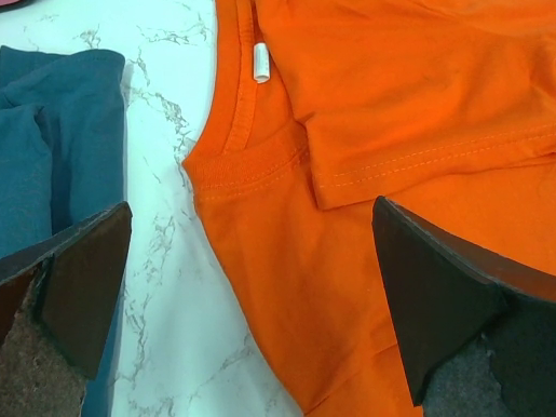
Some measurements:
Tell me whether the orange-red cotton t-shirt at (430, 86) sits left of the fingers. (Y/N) N
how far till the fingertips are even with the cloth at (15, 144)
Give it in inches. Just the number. 2.4
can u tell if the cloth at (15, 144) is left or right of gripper left
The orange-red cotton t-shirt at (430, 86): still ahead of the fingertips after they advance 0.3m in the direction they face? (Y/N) N
